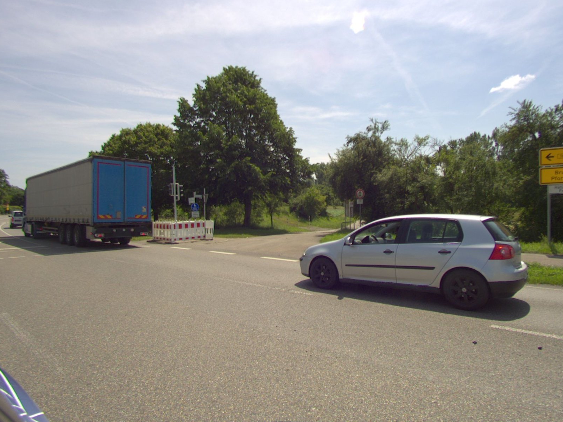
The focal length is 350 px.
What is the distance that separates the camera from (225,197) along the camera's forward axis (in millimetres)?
32423

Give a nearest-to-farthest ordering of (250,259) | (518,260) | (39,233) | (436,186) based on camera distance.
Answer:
(518,260), (250,259), (436,186), (39,233)

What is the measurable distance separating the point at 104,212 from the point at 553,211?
63.2 ft

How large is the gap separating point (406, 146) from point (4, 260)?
20.0 metres

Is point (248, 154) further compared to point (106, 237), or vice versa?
point (248, 154)

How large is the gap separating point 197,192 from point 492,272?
25.0m

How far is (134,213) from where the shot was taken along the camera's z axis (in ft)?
50.2

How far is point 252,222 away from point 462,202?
23225mm

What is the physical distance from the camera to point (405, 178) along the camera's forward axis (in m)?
22.2

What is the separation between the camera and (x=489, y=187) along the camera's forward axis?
1502cm

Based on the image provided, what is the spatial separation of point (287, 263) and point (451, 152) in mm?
12371

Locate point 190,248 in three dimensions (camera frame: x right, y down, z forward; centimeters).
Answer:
(-425, 169, 1655)

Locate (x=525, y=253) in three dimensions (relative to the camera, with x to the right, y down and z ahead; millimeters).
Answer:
(3441, 580, 4898)

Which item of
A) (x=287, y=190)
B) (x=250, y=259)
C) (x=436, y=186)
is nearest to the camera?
(x=250, y=259)

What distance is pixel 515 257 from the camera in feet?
16.3

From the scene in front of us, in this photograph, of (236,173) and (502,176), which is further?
(236,173)

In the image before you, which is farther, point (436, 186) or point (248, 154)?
point (248, 154)

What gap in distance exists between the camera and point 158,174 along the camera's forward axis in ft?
52.7

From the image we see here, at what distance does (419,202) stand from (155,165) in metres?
14.6

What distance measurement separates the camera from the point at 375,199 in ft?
75.2

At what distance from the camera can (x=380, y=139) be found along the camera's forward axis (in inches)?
927

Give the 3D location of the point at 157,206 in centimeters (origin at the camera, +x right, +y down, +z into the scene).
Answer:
(-560, -19, 1596)

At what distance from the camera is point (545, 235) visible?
190 inches
